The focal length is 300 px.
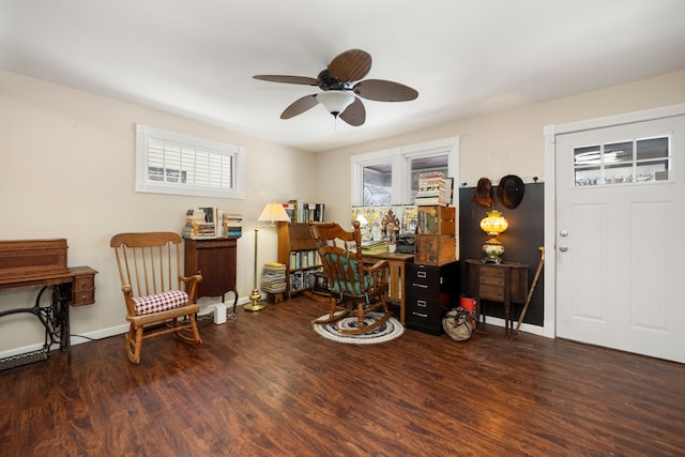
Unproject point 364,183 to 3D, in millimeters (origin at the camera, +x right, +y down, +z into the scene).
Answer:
(350, -718, 4727)

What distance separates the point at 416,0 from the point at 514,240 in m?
2.59

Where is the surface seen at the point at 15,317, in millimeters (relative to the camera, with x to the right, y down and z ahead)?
(-2840, 772, 2572)

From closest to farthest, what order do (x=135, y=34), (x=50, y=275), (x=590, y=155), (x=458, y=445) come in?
(x=458, y=445) < (x=135, y=34) < (x=50, y=275) < (x=590, y=155)

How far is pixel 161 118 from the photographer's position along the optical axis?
339 cm

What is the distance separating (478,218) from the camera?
3.47m

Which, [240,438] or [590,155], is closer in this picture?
[240,438]

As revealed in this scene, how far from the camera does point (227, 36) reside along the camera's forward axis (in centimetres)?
203

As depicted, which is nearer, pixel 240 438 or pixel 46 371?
pixel 240 438

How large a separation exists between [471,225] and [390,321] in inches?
58.9

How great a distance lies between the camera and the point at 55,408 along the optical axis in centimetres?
187

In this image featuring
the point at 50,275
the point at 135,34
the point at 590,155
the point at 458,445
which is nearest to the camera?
the point at 458,445

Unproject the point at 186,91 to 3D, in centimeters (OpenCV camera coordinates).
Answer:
(-150, -132, 286)

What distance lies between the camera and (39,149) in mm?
2652

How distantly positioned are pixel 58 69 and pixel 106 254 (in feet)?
5.52

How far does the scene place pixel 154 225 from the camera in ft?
11.1

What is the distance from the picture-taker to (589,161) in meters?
2.89

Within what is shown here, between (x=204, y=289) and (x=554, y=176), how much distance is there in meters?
3.96

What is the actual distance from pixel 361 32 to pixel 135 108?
105 inches

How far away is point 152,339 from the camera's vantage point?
301 cm

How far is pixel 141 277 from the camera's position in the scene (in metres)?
3.23

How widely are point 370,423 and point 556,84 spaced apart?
3.16 metres

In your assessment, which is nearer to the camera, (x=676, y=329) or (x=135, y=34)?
(x=135, y=34)
